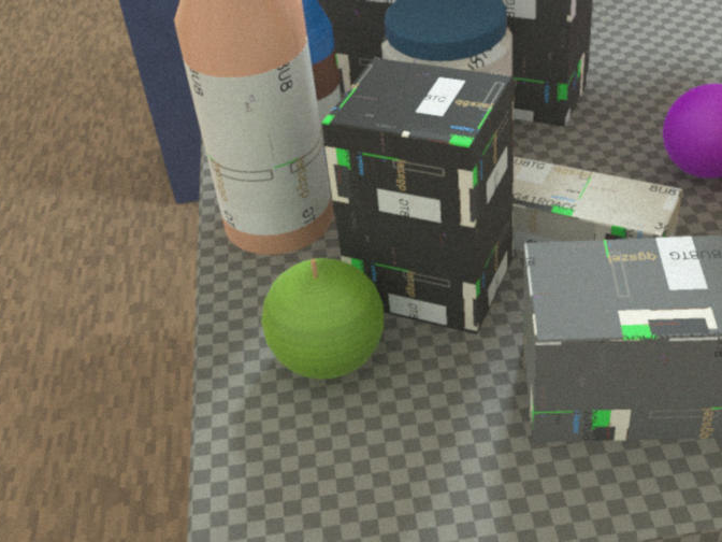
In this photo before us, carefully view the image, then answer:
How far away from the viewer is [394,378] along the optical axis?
50.0cm

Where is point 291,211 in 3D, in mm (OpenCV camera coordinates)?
(-40, -35, 567)

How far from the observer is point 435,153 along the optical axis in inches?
17.65

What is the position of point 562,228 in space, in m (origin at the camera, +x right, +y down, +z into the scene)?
(0.112, -0.024, 0.539)

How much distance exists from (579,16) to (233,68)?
249 millimetres

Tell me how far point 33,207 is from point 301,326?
1.769 metres

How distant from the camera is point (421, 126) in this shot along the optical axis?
0.453 metres

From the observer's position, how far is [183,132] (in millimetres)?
1935

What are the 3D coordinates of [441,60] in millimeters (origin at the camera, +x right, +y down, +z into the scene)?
(47, -124, 571)

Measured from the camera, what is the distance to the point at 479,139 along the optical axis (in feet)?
1.466

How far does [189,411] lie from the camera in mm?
1611

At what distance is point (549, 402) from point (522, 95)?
279 millimetres

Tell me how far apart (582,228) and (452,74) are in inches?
4.60

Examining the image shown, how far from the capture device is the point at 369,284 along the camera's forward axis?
0.486 meters

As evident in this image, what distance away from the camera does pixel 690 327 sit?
0.412 m

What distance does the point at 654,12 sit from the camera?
76.3 centimetres

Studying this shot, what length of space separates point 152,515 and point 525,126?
1020 millimetres
